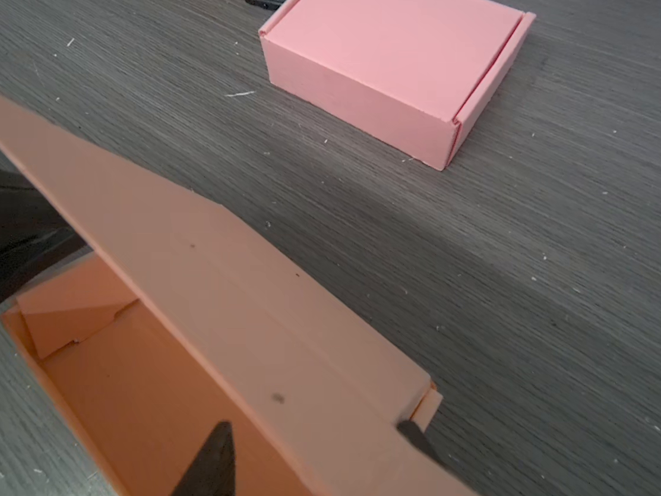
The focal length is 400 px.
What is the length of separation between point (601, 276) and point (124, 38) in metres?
0.402

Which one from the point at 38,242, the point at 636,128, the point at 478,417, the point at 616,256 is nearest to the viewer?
the point at 38,242

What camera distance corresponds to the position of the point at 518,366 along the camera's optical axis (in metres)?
0.212

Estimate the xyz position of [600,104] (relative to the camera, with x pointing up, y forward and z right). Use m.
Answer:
(0.091, 0.270, 0.181)

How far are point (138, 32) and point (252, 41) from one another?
4.39 inches

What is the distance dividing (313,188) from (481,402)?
0.489 feet

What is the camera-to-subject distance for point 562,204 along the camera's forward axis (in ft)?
0.800

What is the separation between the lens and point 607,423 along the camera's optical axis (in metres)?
0.199

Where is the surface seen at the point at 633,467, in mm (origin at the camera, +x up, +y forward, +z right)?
(-90, 192, 135)

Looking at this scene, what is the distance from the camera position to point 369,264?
0.784 ft

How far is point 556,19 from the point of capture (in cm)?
30.5

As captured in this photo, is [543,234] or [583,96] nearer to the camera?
[543,234]

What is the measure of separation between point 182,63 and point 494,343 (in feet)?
0.997

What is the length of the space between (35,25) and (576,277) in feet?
1.621

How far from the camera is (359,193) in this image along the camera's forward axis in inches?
10.16

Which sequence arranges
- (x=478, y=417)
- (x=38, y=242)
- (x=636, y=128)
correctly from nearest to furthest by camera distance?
(x=38, y=242)
(x=478, y=417)
(x=636, y=128)

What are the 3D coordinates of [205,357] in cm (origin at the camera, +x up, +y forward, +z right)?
(-1.7, 6.7, -2.1)

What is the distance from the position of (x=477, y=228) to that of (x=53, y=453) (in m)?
0.260

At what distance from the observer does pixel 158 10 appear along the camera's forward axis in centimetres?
35.3

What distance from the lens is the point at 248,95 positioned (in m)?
0.300

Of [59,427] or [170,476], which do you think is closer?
[170,476]

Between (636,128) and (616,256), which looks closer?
(616,256)

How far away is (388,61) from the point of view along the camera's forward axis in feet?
0.808
